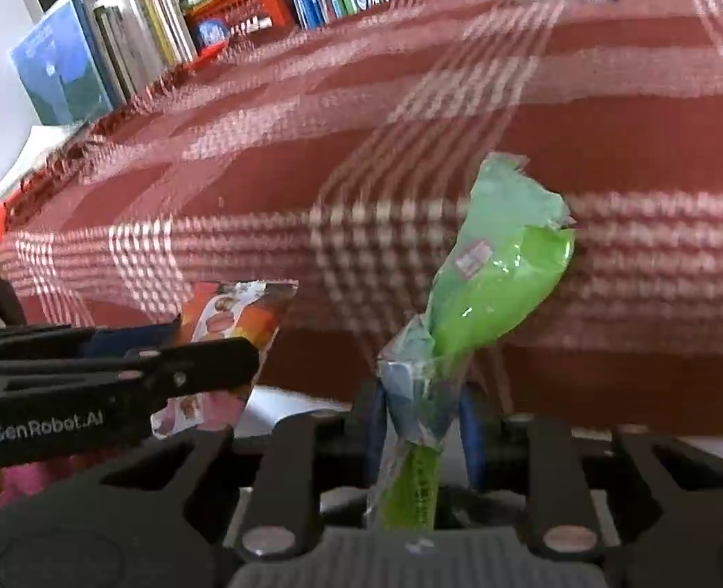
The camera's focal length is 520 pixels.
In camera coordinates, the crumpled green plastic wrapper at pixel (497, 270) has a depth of 6 inches.
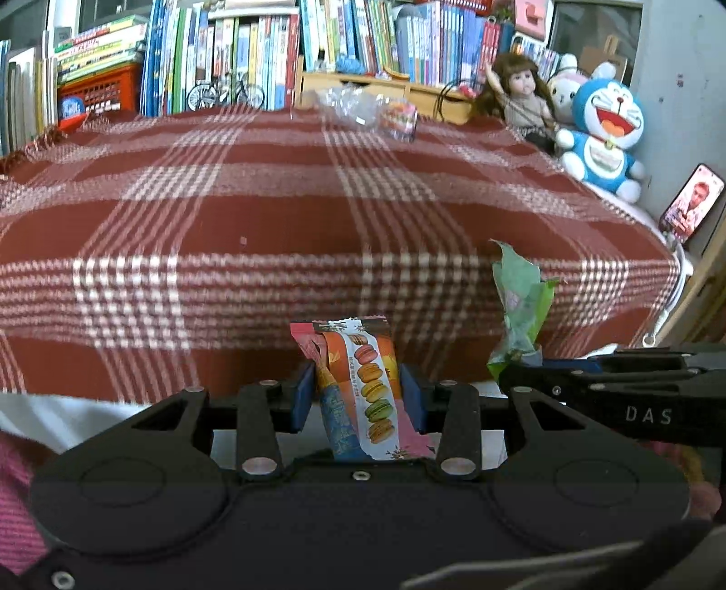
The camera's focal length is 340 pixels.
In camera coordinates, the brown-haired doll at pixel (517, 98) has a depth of 25 inches.
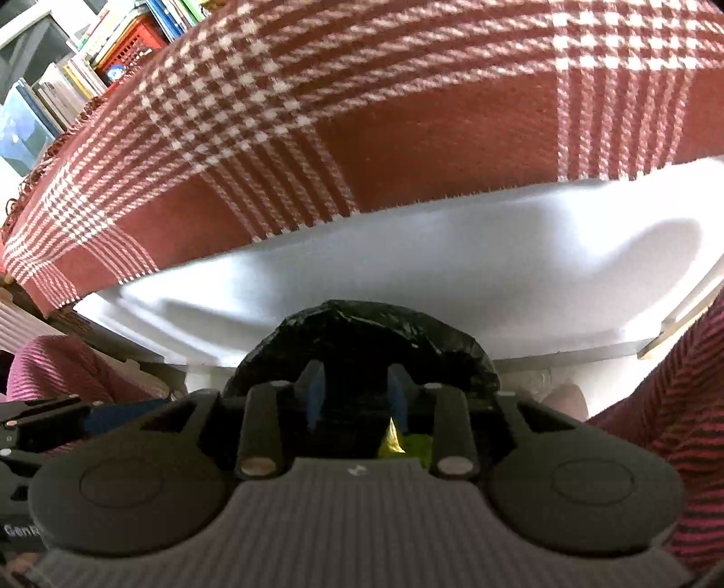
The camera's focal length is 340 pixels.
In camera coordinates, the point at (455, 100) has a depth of 5 inches.
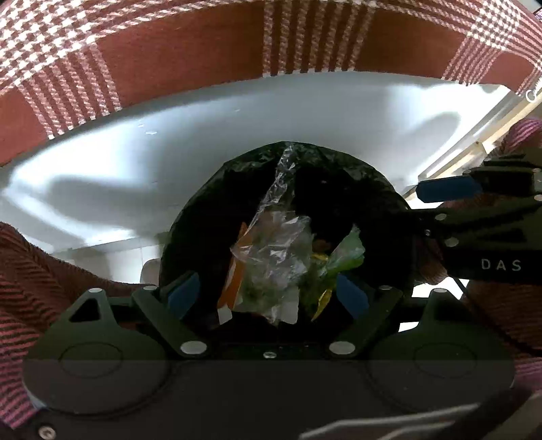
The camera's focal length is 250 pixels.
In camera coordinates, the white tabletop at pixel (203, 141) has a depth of 13 inches.
